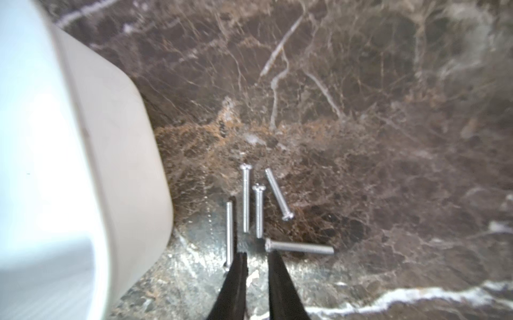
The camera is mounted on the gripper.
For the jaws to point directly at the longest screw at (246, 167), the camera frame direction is up.
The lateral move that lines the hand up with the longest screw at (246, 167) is 0.2 inches to the left.
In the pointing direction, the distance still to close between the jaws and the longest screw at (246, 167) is 1.6 inches.
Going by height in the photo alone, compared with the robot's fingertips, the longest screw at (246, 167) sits higher.
